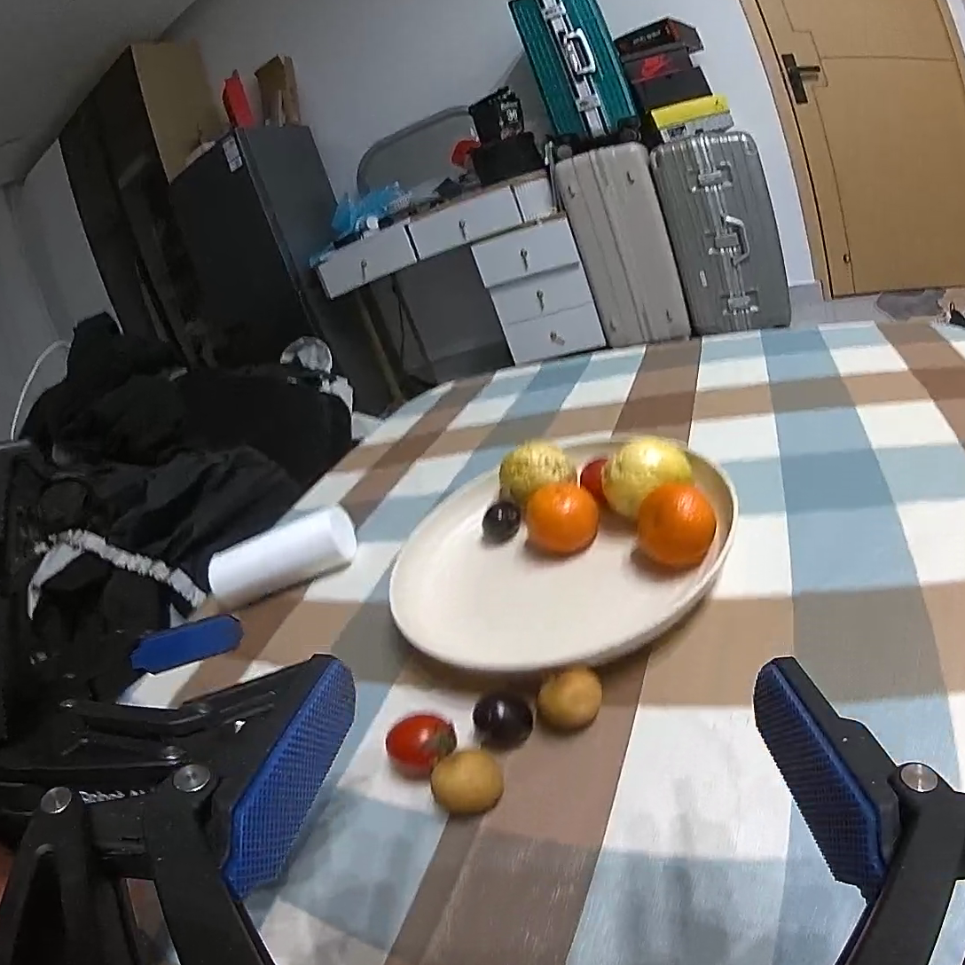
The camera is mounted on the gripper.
Measure the width of the dark plum from the image. Spell it out.
three centimetres
Which one is closer up, the small red tomato or the dark plum?
the dark plum
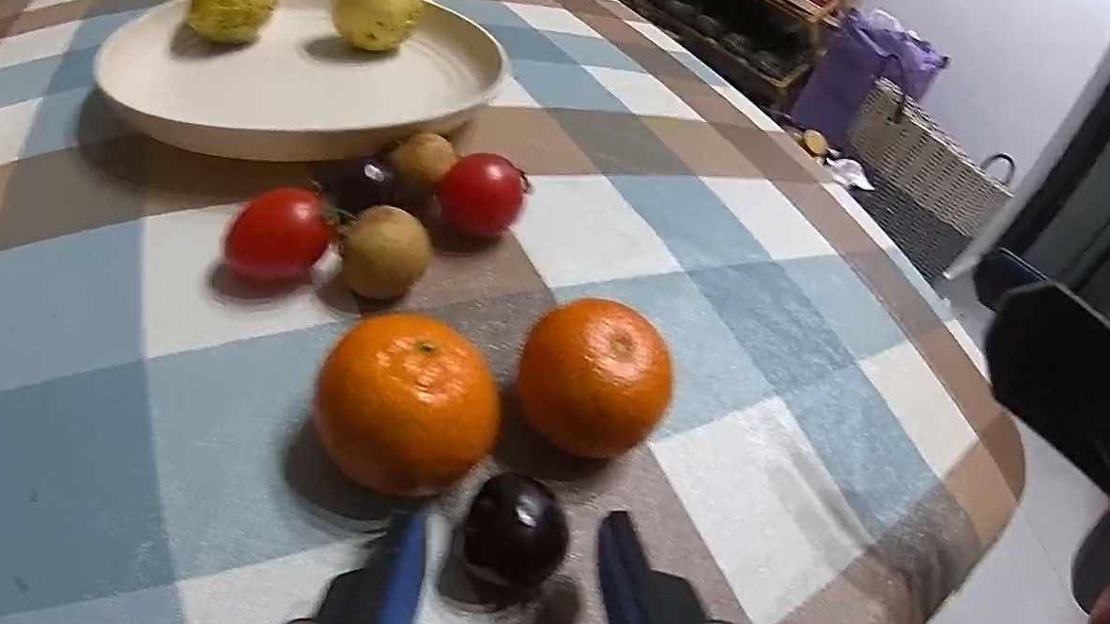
Which one is closer up, the small dark plum or the cream plate?
the small dark plum
